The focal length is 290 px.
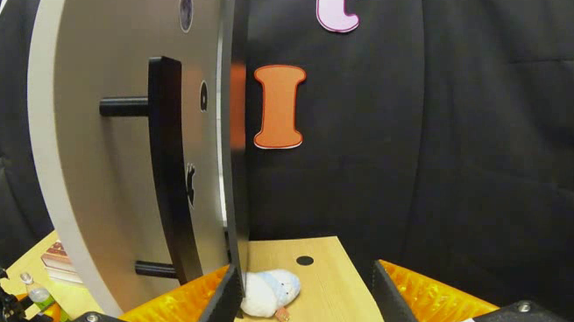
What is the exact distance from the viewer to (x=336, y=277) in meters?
0.639

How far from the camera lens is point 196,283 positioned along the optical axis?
11.9 centimetres

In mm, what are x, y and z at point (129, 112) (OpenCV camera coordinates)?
(-79, -26, 123)

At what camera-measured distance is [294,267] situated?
0.685 meters

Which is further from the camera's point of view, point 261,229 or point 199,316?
point 261,229

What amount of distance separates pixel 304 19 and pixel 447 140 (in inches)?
23.48

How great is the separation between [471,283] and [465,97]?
2.025 feet

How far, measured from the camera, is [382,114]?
819 mm

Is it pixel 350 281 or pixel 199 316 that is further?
pixel 350 281

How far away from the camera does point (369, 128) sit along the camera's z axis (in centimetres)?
82.9

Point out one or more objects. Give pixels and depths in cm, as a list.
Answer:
- open cabinet door [124, 108]: 12.1 cm

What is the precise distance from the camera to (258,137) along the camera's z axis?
80.6 centimetres

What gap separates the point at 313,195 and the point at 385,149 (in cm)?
28.2

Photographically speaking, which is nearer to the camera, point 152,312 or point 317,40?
point 152,312

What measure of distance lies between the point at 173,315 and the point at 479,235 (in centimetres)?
78.9

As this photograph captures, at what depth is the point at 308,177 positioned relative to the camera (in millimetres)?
856

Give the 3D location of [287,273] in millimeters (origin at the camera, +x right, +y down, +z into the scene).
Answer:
(-2, 271, 551)

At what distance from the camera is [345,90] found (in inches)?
31.37
